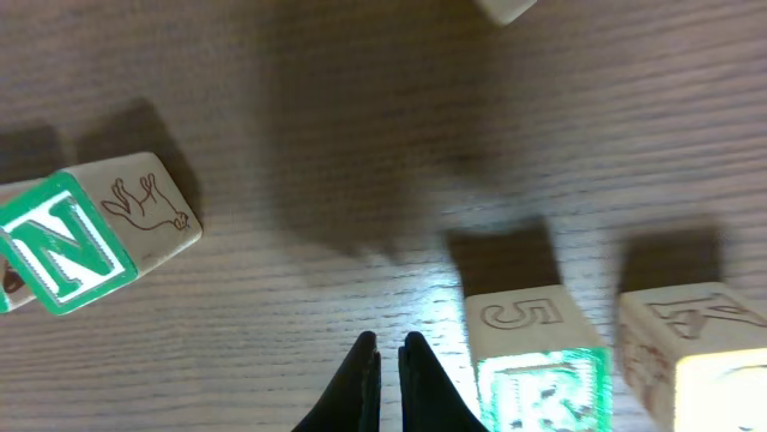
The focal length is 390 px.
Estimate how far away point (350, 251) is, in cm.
11.9
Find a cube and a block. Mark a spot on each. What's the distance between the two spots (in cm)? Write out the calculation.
Cube: at (693, 328), depth ~ 9.4 cm
Block: at (539, 348), depth ~ 9.0 cm
Offset across the image ~ 3.9 cm
Depth offset = 9.4 - 9.0 = 0.4 cm
Distance = sqrt(offset across the image**2 + depth offset**2) = sqrt(3.9**2 + 0.4**2) = 3.9 cm
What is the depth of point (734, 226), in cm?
10.6
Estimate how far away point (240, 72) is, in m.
0.11
